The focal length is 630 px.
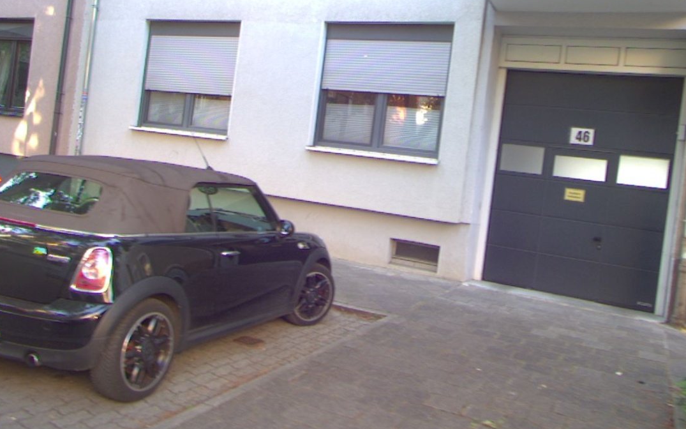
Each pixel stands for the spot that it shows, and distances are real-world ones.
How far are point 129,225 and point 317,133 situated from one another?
20.1 ft

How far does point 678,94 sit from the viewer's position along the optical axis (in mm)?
8127

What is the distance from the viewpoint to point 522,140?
9.04 meters

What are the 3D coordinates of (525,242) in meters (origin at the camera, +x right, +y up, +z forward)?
(2.63, -0.39, 9.01)

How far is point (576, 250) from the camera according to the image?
8711 millimetres

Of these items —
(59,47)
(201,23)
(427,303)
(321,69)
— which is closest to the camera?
(427,303)

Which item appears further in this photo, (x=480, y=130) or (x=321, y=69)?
(x=321, y=69)

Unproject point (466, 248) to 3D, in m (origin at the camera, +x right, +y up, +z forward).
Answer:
(1.74, -0.45, 8.82)

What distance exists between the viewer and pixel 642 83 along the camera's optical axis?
8.31 m

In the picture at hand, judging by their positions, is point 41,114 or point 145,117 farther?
point 41,114

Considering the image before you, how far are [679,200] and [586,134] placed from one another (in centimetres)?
148

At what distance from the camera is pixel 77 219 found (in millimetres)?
3861

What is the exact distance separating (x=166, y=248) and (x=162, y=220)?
8.1 inches

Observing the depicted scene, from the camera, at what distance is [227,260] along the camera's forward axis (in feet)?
15.5

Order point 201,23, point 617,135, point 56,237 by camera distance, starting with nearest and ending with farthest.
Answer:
1. point 56,237
2. point 617,135
3. point 201,23

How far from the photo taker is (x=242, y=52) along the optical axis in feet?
34.2

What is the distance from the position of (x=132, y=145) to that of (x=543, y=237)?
288 inches

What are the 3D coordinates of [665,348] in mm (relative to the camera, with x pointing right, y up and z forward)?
(3372, -1339, 6534)

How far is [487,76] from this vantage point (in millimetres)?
8631

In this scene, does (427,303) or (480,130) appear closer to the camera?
(427,303)

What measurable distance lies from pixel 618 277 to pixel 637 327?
4.03ft

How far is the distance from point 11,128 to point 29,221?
10.4 m

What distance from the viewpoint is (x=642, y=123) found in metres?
8.33
